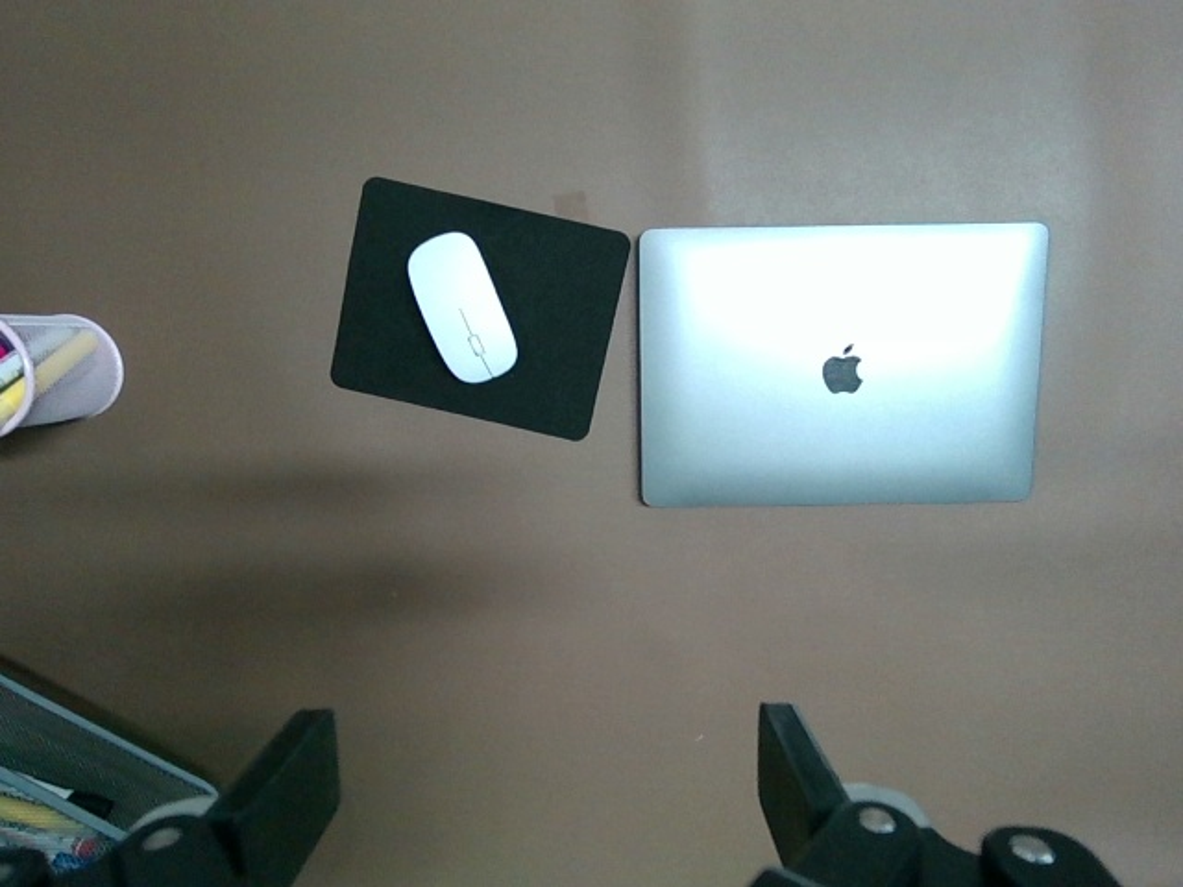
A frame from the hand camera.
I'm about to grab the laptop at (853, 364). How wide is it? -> ~20.8 cm
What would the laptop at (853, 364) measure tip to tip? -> ~30.0 cm
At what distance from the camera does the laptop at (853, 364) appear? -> ~54.0 cm
